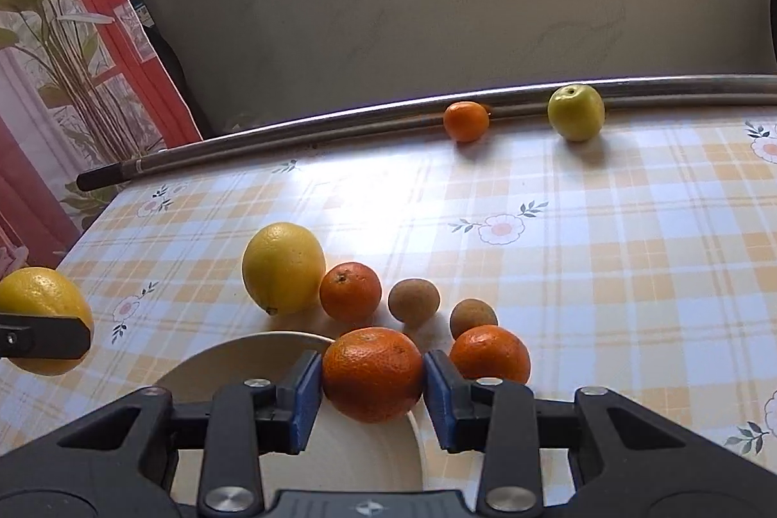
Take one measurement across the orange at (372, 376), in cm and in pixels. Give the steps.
True size ≈ 2.7 cm
Opposite edges: (372, 327), (372, 422)
Size in the image = 422 − 327 = 95 px
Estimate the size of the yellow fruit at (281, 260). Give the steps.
True size ≈ 5.7 cm
Opposite edges: (272, 224), (294, 312)
Size in the image = √((294 − 272)² + (312 − 224)²) = 91 px
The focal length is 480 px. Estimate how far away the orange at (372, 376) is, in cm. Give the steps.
Depth = focal length × true size / size in the image = 480 × 2.7 / 95 = 13.6 cm
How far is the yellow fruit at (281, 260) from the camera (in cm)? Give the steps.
Depth = focal length × true size / size in the image = 480 × 5.7 / 91 = 30.1 cm
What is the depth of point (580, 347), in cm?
22.9
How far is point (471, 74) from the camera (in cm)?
139.2
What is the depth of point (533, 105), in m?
0.398
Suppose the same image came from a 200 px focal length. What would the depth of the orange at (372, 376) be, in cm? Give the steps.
Depth = focal length × true size / size in the image = 200 × 2.7 / 95 = 5.7 cm
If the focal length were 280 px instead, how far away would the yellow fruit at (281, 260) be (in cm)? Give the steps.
Depth = focal length × true size / size in the image = 280 × 5.7 / 91 = 17.5 cm
